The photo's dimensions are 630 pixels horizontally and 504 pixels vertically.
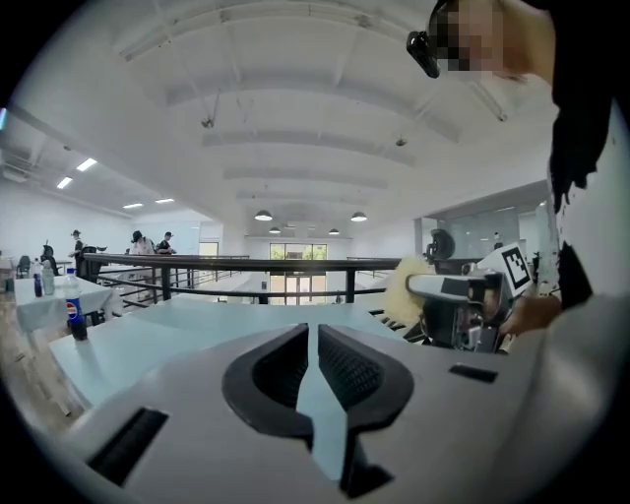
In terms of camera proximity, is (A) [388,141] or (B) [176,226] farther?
(B) [176,226]

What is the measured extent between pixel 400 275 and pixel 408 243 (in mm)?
5194

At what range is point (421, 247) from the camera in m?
4.197

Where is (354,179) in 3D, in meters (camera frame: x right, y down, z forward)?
(1.419, -2.531, 4.818)

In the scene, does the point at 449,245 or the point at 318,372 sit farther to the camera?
the point at 449,245

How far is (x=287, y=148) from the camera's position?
340.0 cm

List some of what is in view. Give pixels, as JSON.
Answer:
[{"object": "bottle", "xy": [75, 311]}]

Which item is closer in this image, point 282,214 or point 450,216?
point 450,216

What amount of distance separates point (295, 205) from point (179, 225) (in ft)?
16.582

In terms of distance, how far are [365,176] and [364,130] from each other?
208.7cm

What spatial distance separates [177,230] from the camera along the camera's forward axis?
4.534 meters

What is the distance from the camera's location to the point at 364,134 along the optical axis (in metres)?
2.876

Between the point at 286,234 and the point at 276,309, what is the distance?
6964mm

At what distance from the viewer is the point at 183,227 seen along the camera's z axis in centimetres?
466.7

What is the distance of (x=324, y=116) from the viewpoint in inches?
95.80

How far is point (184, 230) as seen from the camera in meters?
4.662

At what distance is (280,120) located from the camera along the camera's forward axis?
2525 millimetres

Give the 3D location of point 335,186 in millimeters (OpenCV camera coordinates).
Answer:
(777, -2432, 5243)
